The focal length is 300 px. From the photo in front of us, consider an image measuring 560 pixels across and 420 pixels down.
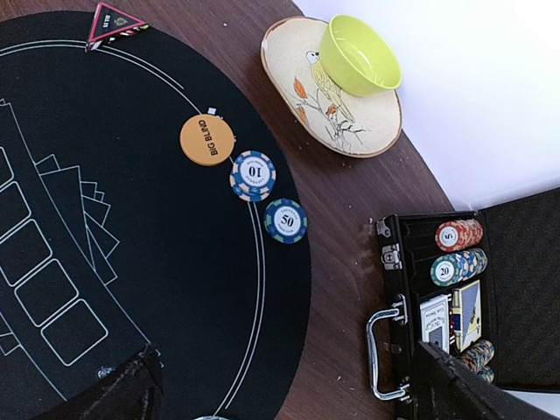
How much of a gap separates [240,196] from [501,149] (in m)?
0.346

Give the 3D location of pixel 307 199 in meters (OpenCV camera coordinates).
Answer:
(0.023, -0.008, 0.289)

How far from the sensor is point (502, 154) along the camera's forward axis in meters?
0.325

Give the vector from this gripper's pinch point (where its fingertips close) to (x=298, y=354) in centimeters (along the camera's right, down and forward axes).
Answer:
(1.1, 7.6, 15.0)

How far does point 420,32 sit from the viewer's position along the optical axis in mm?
299

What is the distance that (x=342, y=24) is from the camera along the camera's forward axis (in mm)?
309

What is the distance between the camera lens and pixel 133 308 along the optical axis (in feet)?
0.624

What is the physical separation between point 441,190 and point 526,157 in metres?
0.145

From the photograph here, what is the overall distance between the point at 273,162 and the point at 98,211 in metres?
0.160

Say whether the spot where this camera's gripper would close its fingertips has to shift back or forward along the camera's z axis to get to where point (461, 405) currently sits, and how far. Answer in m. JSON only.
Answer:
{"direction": "back", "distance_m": 0.033}

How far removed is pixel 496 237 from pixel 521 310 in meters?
0.119

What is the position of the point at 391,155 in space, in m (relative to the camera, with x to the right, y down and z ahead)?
(0.141, -0.069, 0.370)

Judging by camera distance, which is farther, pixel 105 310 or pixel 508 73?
pixel 508 73

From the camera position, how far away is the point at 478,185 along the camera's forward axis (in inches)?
14.92

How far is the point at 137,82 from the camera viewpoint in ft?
0.754

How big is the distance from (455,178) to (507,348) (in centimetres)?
28.4

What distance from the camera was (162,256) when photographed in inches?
8.27

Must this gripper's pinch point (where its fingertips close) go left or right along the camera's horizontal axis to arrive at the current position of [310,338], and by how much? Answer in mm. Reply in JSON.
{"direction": "right", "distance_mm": 22}

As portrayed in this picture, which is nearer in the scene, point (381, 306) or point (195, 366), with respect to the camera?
point (195, 366)

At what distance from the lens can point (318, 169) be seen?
304 millimetres

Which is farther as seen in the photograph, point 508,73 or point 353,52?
point 353,52

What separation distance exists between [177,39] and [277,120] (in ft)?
0.452

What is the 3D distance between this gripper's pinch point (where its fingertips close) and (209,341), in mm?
142

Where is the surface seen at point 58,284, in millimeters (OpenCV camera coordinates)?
(-163, 56, 166)

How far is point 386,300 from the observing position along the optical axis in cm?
30.7

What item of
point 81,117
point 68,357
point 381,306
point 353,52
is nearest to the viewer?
point 68,357

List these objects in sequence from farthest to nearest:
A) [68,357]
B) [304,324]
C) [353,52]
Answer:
[353,52] > [304,324] > [68,357]
